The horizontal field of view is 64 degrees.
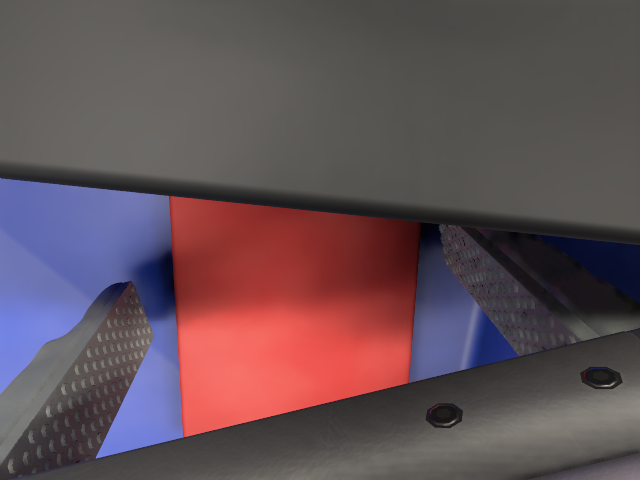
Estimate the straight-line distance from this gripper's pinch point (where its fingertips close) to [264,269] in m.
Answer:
0.010

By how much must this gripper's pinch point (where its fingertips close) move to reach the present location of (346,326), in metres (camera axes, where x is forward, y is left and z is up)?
(0.008, -0.020, -0.021)

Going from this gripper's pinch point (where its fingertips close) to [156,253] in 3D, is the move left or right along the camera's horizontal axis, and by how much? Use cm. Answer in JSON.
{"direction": "left", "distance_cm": 5.2}

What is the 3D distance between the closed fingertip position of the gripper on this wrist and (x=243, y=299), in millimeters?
21

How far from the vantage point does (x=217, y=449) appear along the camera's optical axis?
0.070m

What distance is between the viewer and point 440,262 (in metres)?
0.202

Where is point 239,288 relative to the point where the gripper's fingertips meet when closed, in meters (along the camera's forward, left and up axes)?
(0.001, 0.019, -0.006)

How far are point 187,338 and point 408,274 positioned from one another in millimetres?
86

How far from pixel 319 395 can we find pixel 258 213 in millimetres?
77

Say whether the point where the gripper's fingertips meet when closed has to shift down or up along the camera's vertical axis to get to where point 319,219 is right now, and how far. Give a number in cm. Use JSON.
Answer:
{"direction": "up", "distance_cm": 1.9}

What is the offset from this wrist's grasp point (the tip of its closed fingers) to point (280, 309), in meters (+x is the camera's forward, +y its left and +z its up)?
(0.004, 0.004, -0.014)

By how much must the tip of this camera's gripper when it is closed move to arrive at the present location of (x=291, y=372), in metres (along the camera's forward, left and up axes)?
(0.012, 0.001, -0.040)

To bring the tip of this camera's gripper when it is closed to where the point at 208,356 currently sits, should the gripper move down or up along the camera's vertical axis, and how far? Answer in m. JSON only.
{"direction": "down", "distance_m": 0.032}

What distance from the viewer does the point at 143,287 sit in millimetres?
197

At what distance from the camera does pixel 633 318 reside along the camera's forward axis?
93 mm

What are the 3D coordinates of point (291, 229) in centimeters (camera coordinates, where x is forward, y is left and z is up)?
(18.1, 1.0, 0.4)

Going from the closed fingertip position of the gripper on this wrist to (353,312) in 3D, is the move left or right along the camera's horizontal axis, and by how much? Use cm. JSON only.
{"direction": "right", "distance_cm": 2.3}

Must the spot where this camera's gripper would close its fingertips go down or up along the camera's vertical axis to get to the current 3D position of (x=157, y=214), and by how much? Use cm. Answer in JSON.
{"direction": "up", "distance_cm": 2.1}

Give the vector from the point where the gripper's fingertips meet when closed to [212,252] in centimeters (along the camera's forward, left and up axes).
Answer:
(-0.3, 2.8, 0.7)

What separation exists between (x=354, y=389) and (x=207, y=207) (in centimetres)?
9.1
